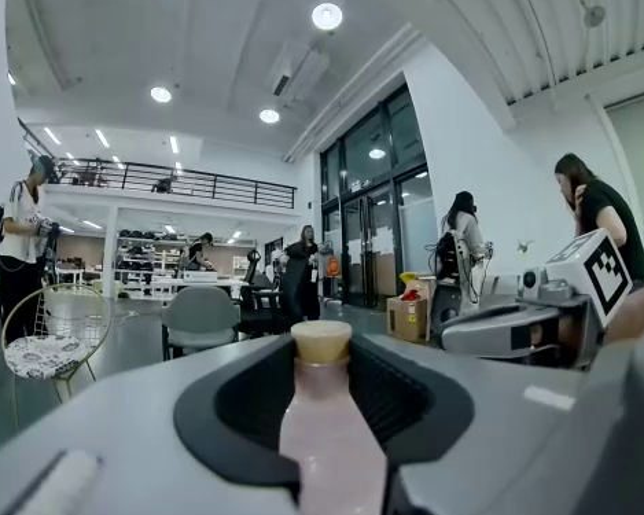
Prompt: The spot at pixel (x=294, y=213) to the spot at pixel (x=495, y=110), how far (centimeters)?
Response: 548.7 centimeters

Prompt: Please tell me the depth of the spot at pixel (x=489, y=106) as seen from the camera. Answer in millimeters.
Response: 1456 millimeters

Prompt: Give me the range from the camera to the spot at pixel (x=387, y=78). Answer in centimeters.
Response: 337.4 centimeters

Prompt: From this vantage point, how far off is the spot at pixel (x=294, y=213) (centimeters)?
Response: 625.7 centimeters

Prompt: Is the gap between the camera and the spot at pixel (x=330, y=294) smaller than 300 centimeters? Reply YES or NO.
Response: NO

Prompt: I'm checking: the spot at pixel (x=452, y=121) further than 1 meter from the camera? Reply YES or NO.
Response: YES

